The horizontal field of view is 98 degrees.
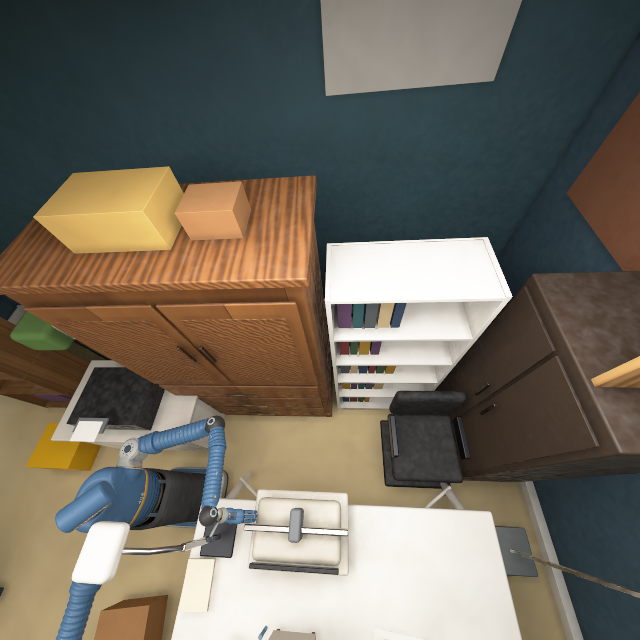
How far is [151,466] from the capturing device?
263.5 centimetres

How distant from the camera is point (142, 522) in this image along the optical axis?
1755mm

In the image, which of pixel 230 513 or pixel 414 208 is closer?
pixel 230 513

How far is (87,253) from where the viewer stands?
1132mm

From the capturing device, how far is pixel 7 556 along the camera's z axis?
2.352m

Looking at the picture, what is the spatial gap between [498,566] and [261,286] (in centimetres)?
195.3

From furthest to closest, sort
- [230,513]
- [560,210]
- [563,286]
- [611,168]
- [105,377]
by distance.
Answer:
[105,377] > [560,210] > [611,168] > [230,513] > [563,286]

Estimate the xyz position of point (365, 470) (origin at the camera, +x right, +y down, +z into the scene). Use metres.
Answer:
(0.407, 1.345, 2.465)

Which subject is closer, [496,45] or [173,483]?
[496,45]

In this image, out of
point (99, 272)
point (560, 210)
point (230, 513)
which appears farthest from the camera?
point (560, 210)

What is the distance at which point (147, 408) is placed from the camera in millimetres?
2084

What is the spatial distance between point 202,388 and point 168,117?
1.858m

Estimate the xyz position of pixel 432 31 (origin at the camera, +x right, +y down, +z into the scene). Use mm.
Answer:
(570, -1463, 1398)

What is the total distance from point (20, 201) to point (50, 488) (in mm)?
2629

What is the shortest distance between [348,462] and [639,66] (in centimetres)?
312.3

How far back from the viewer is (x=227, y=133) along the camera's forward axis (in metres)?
1.867

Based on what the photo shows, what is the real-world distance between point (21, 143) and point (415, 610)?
12.699ft

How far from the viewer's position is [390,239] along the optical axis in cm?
258.5

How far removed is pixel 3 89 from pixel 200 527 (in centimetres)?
297.3

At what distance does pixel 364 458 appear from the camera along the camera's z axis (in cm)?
251.6

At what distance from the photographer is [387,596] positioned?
1.480 metres

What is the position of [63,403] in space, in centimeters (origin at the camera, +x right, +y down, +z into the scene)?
(-280.6, 91.3, 301.6)

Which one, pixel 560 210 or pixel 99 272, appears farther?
pixel 560 210
